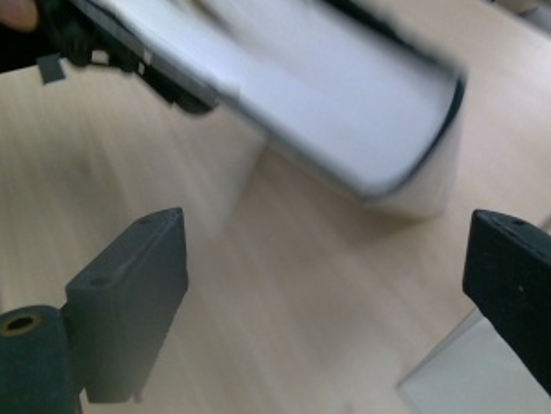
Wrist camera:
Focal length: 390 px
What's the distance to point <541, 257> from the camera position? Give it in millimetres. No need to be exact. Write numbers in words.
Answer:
Seventy-one millimetres
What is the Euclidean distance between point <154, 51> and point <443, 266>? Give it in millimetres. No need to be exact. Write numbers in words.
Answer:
Two hundred eighteen millimetres
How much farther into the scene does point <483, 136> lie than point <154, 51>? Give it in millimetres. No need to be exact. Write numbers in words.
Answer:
One hundred sixty millimetres
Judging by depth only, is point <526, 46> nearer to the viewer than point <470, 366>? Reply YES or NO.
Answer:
NO
